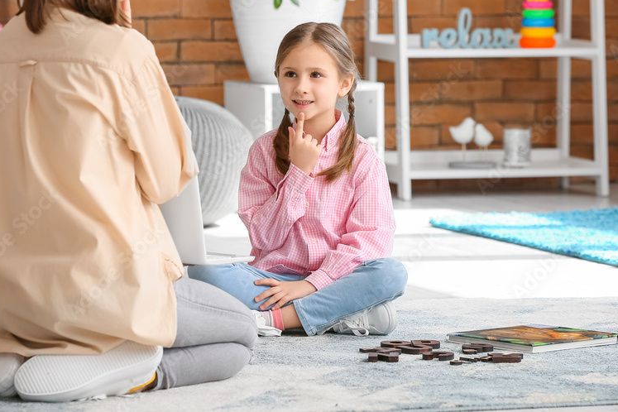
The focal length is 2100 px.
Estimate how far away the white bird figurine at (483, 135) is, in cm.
754.2
